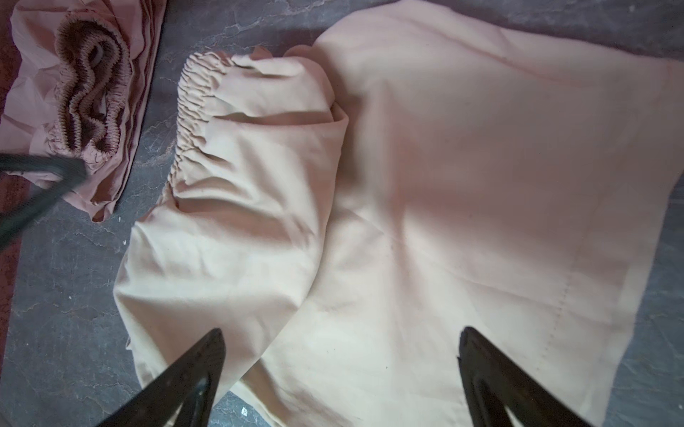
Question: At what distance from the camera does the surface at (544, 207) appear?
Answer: 0.153 m.

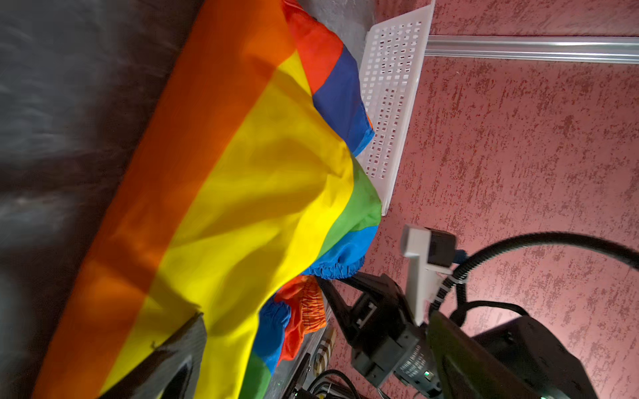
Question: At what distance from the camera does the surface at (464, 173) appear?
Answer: 0.584 m.

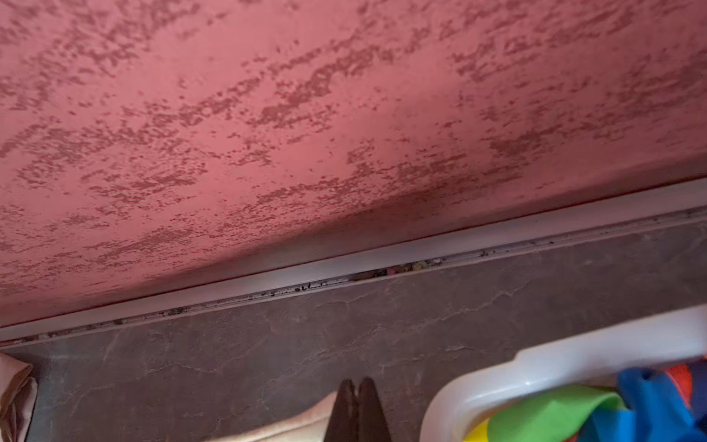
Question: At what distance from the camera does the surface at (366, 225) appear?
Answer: 0.263 m.

